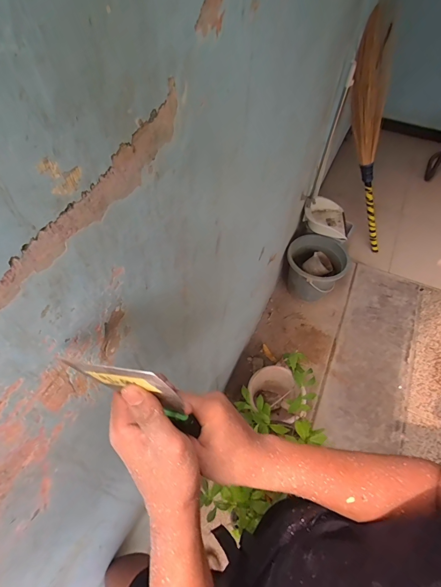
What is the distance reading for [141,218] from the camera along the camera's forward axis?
1.059 ft

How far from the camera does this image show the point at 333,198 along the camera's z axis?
6.275ft

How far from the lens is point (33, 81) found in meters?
0.173

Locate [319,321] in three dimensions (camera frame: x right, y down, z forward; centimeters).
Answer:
(55.5, 15.7, 179.4)

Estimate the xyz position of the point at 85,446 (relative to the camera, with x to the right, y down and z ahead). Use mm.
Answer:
(-168, 191, 397)

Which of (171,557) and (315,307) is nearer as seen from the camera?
(171,557)

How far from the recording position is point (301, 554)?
0.334 metres

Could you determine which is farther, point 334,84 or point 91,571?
point 334,84

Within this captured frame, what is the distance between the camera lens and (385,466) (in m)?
0.362

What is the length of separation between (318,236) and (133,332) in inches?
62.61

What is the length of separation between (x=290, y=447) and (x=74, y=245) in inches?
11.99

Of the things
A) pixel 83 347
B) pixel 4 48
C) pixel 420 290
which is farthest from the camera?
pixel 420 290

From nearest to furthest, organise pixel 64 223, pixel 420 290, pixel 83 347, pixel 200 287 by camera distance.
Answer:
1. pixel 64 223
2. pixel 83 347
3. pixel 200 287
4. pixel 420 290

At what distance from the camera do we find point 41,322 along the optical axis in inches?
9.70

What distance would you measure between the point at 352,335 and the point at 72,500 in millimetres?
1578

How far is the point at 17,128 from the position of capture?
17.5cm

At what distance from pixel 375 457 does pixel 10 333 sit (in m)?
0.396

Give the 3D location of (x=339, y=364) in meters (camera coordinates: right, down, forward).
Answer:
(0.608, 0.362, 1.623)

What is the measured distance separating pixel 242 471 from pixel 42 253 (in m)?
0.272

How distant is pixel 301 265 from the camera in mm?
1811

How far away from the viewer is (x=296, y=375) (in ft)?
3.494

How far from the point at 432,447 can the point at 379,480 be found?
4.478 ft

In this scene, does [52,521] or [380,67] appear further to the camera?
[380,67]
